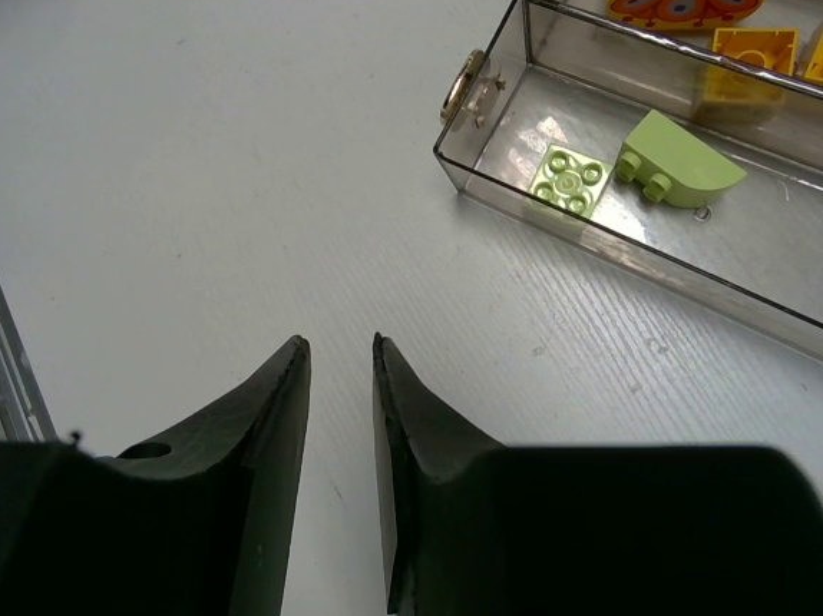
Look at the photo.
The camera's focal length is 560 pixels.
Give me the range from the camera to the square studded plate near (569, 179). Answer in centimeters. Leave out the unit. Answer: 26.6
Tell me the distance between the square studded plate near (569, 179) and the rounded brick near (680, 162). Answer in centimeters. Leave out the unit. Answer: 4.7
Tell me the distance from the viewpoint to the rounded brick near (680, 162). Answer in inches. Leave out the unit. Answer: 9.5
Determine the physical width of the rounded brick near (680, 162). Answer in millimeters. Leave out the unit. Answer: 47
